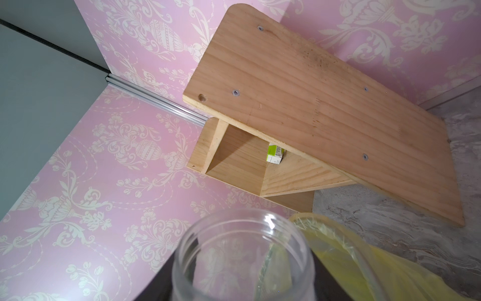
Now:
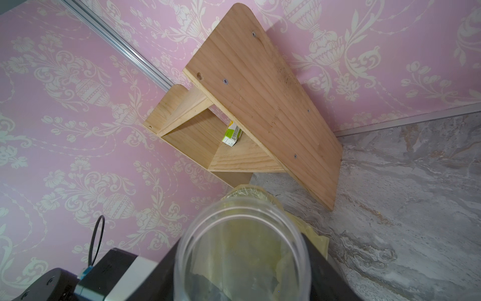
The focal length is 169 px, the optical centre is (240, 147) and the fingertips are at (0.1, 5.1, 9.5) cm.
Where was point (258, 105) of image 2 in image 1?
[288, 106]
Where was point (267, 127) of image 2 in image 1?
[308, 130]
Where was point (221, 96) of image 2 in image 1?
[233, 111]
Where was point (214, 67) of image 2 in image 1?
[218, 81]
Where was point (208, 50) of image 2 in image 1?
[207, 65]
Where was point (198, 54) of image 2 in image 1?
[196, 74]
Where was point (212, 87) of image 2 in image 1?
[221, 105]
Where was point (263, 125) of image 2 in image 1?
[301, 129]
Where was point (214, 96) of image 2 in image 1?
[225, 114]
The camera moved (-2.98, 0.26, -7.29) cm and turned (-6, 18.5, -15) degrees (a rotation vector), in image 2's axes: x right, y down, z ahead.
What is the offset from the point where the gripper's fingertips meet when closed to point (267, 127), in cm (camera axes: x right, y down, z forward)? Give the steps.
Match in image 1: (308, 130)
Lens distortion: small
With the camera's turn undone = (308, 130) rotated by (6, -18.5, 15) degrees = (255, 124)
Shift in x = 255 − 267 = -12 px
Pixels from centre = 255 − 240 = 15 px
Depth = (focal length × move right − pixels from centre × move ahead) ÷ shift = (169 × (-2.98) − 15 × (-7.29)) ÷ (-12) = (-503.62 − (-109.35)) ÷ (-12) = -394.27 ÷ (-12) = 32.9 cm
Right of the camera ≈ 5.2 cm
Down from the camera ≈ -3.6 cm
Offset = (right, down, depth) − fingertips = (5.2, -3.6, 32.9) − (0.1, 5.1, 9.5) = (5.1, -8.7, 23.4) cm
Between the fingers? no
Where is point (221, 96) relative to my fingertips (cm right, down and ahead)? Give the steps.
Match in image 1: (233, 111)
Lens distortion: small
With the camera's turn undone = (233, 111) rotated by (6, -18.5, 15) degrees = (188, 81)
Shift in x = 188 − 221 = -33 px
Pixels from centre = 188 − 240 = -52 px
Depth = (focal length × move right − pixels from centre × move ahead) ÷ shift = (169 × (-2.98) − (-52) × (-7.29)) ÷ (-33) = (-503.62 − 379.08) ÷ (-33) = -882.7 ÷ (-33) = 26.7 cm
Right of the camera ≈ -3.1 cm
Down from the camera ≈ -7.6 cm
Offset = (right, down, depth) − fingertips = (-3.1, -7.6, 26.7) − (0.1, 5.1, 9.5) = (-3.2, -12.7, 17.2) cm
Between the fingers? no
